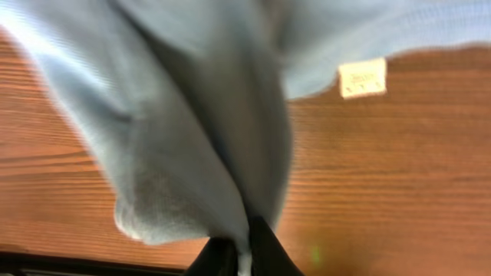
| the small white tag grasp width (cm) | 2.7 |
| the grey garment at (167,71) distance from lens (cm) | 15.7 |
